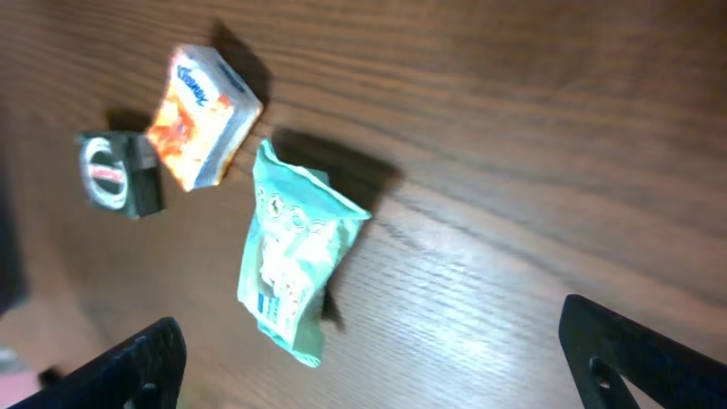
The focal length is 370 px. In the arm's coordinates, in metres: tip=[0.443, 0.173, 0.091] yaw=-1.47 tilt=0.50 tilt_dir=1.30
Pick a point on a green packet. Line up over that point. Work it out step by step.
Green packet: at (307, 223)
Going straight down, the gripper lands at: (455, 227)
Gap right in the image ≈ -0.069 m
Gap up in the image ≈ 0.000 m
Image right, in the arm's axes = (cos(yaw), sin(yaw)) = (cos(-1.47), sin(-1.47)) = (0.101, -0.995)
Image up, in the arm's axes = (-sin(yaw), cos(yaw)) = (0.995, 0.101)
Move = gap right * image right + gap up * image up = -0.069 * (0.101, -0.995) + 0.000 * (0.995, 0.101) = (-0.007, 0.069) m
Target = tip + move = (0.443, 0.173) + (-0.007, 0.069) = (0.436, 0.242) m
Length of the move = sqrt((-0.007)^2 + 0.069^2) = 0.069 m
Lined up to begin with (within 0.02 m)? 0.069 >= 0.02, so no
